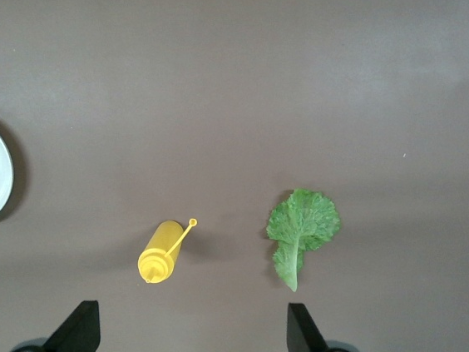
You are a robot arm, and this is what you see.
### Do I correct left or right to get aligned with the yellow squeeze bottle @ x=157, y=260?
With the gripper as reference, the yellow squeeze bottle @ x=157, y=260 sits to the left.

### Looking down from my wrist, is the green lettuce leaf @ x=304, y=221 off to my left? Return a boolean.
False

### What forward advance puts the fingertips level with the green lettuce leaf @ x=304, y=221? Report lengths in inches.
The fingertips would come level with the green lettuce leaf @ x=304, y=221 after a forward move of 14.7 in.

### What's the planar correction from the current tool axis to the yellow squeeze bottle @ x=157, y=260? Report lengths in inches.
To center the yellow squeeze bottle @ x=157, y=260 on the tool axis, the gripper moves 2.5 in left and 2.2 in down.

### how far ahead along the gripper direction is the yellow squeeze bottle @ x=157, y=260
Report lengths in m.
Ignoring sideways offset, the yellow squeeze bottle @ x=157, y=260 is ahead of the fingertips along the gripper's axis by 0.246 m.

